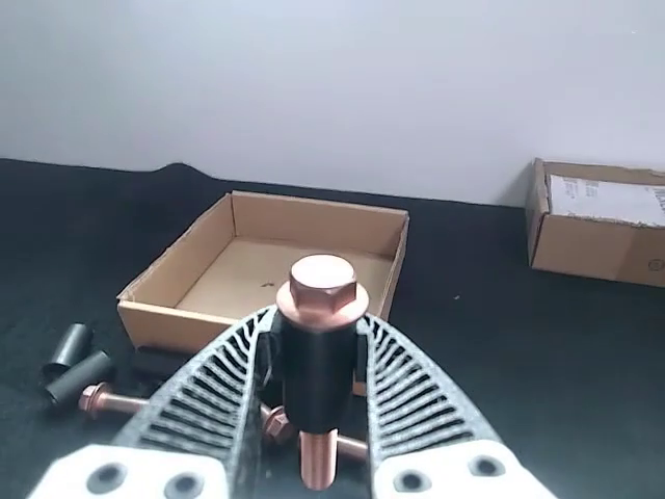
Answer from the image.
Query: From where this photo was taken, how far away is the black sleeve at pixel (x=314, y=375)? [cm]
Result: About 11.9 cm.
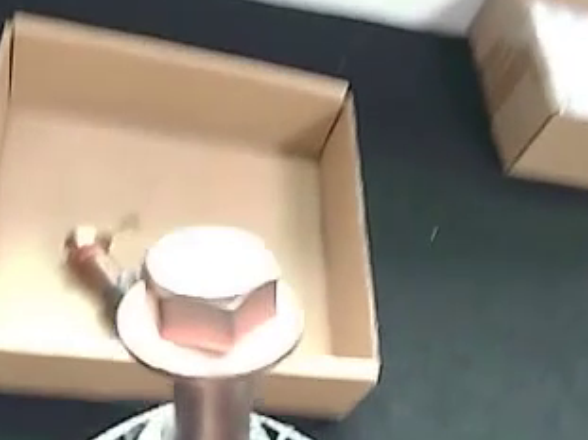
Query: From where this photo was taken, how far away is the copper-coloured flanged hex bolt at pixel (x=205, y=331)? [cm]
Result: About 10.0 cm.
